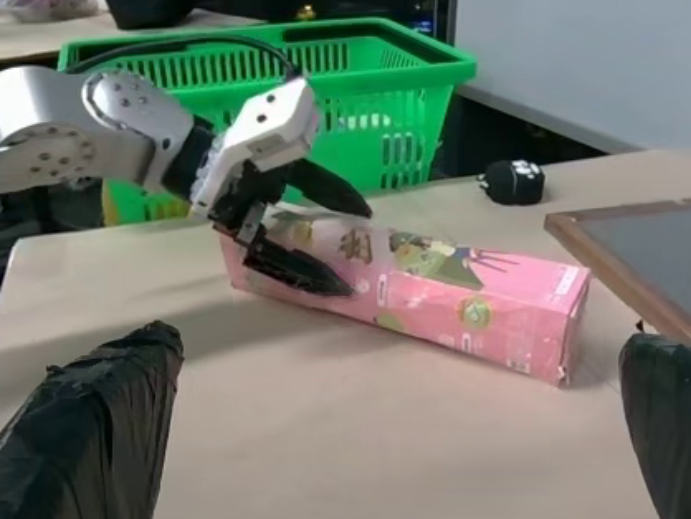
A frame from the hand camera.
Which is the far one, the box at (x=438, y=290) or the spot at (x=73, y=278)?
The spot at (x=73, y=278).
